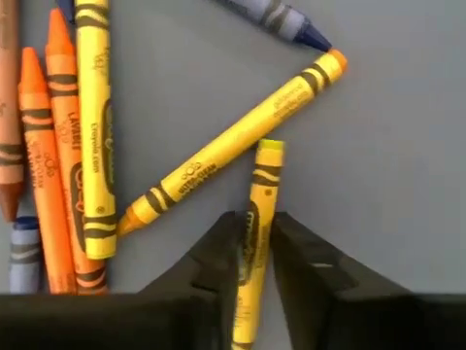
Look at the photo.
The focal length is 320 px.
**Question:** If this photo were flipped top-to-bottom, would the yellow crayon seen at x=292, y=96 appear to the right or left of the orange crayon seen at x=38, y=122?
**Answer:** Right

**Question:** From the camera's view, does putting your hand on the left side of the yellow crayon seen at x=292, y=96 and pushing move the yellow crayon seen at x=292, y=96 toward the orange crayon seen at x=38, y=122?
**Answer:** No

